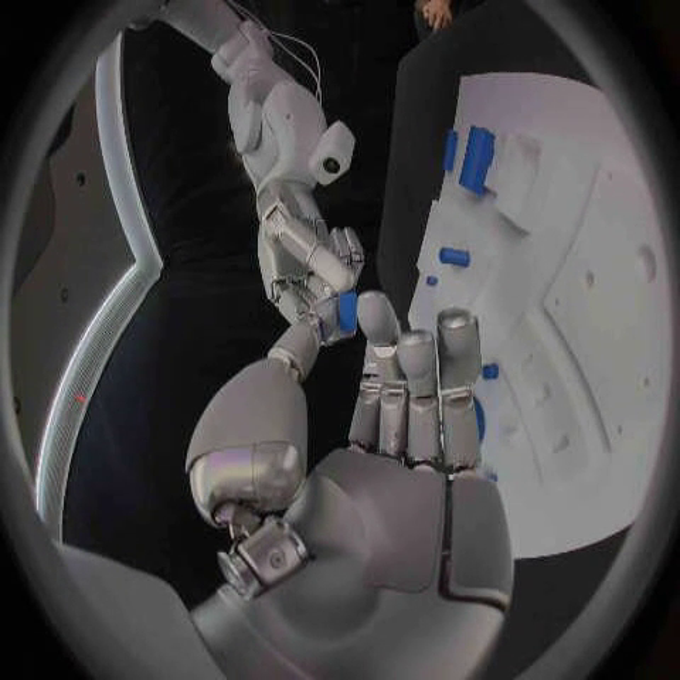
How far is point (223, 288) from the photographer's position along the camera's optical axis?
1.058 m

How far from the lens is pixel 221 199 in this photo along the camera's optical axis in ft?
2.918

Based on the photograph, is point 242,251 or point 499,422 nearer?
point 499,422

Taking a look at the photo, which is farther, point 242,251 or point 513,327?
point 242,251

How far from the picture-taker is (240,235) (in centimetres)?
107.6

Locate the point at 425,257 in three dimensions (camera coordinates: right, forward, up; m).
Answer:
(0.147, 0.313, 0.119)

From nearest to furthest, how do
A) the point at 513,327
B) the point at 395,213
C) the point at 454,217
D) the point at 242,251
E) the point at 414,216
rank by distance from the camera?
the point at 513,327, the point at 454,217, the point at 414,216, the point at 395,213, the point at 242,251

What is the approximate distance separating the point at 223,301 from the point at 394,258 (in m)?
0.974

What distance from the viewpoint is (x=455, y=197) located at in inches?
8.73

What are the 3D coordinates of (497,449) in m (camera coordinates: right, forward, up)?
(0.171, 0.157, -0.097)

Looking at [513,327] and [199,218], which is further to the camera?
[199,218]

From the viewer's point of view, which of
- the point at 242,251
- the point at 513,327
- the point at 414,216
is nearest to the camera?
the point at 513,327

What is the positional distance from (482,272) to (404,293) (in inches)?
12.17

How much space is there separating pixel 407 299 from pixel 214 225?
1252 millimetres

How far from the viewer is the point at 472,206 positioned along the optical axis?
0.622ft

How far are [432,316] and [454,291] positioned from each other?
0.081 meters

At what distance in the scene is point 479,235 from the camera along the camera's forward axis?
186 millimetres

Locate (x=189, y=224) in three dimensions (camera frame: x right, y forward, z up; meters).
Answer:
(-1.060, 0.980, 0.638)

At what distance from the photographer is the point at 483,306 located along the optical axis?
19.0 cm

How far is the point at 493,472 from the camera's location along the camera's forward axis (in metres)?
0.158

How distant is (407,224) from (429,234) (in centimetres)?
16.7

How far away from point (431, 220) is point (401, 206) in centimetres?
21.6

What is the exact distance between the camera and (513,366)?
0.140 meters
